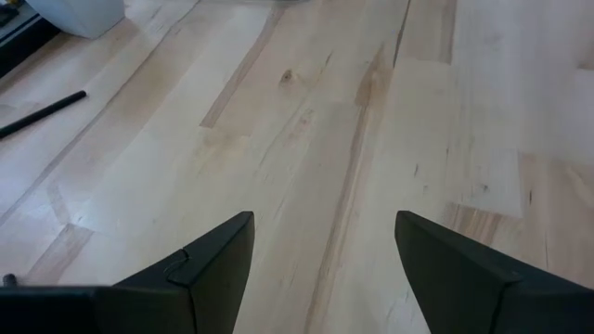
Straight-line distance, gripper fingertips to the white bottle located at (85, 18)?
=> 0.33 m
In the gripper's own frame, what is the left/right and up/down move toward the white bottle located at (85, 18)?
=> left: 0.22 m, up: 0.10 m
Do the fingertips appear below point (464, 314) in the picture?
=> no
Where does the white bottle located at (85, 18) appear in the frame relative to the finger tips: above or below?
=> above
